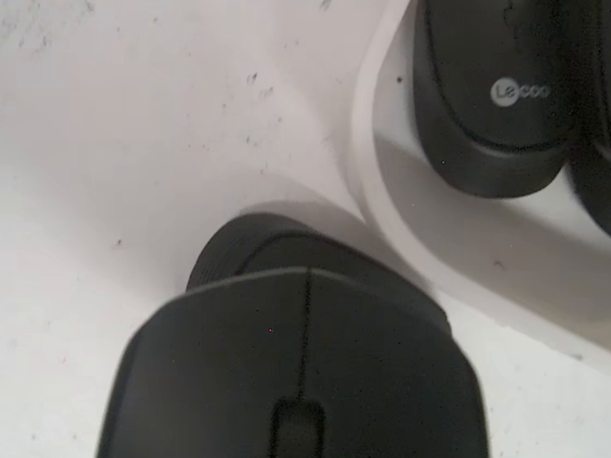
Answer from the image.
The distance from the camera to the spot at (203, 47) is 21.4 cm.
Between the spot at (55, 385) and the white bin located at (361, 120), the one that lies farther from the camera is the spot at (55, 385).
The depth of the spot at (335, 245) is 19.1 cm.
